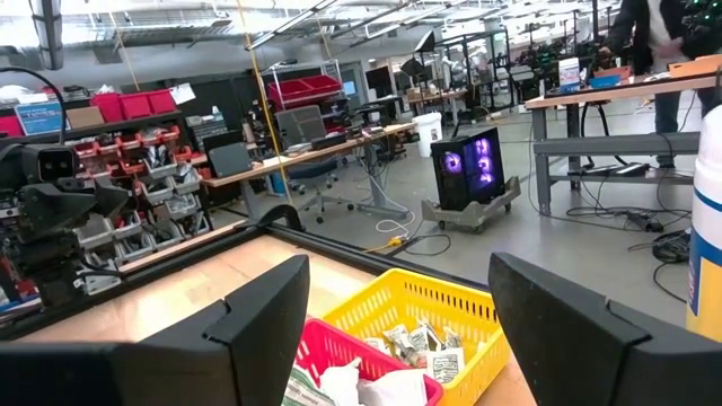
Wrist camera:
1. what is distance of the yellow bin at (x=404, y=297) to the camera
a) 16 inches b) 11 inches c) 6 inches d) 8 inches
a) 16 inches
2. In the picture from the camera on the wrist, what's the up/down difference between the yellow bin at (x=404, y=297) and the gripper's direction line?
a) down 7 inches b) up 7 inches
a) down 7 inches
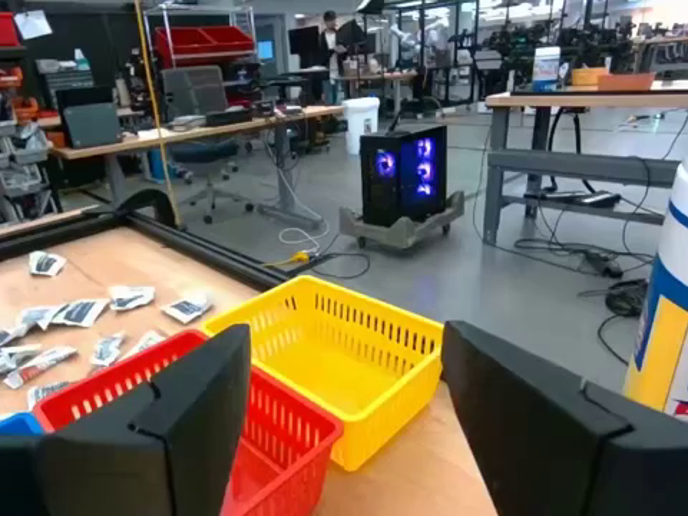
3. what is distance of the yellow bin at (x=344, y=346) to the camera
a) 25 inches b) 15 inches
b) 15 inches
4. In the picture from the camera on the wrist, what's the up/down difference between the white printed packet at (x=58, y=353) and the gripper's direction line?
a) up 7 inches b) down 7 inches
b) down 7 inches
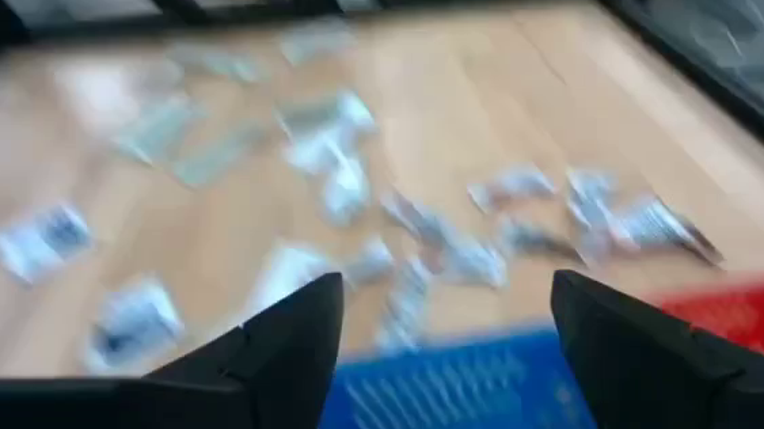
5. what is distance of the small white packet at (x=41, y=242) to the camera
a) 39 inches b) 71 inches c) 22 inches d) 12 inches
d) 12 inches
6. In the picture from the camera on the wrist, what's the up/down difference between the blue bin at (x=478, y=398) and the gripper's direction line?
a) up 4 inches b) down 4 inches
b) down 4 inches
